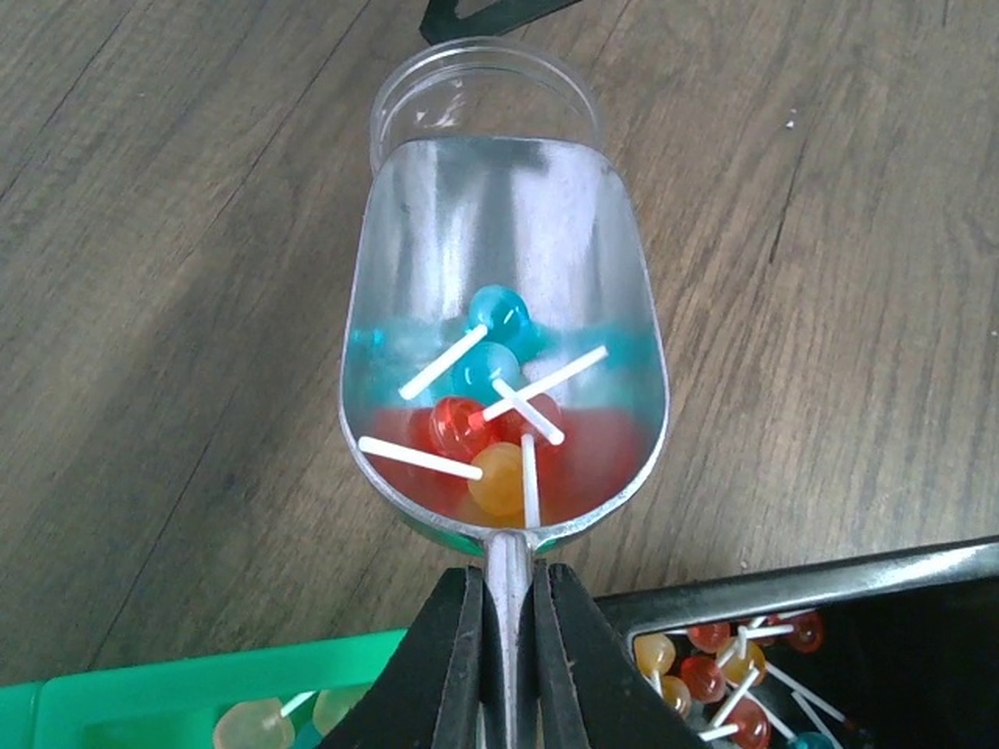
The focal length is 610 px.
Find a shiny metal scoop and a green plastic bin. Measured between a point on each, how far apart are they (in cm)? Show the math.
Shiny metal scoop: at (473, 211), depth ~ 13.8 cm
Green plastic bin: at (164, 706), depth ~ 13.1 cm
Difference across the image ~ 12.8 cm
Depth difference = 13.8 - 13.1 = 0.7 cm
Straight-line distance = sqrt(difference across the image**2 + depth difference**2) = sqrt(12.8**2 + 0.7**2) = 12.8 cm
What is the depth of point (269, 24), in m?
0.303
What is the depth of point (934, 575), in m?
0.151
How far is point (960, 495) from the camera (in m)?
0.241
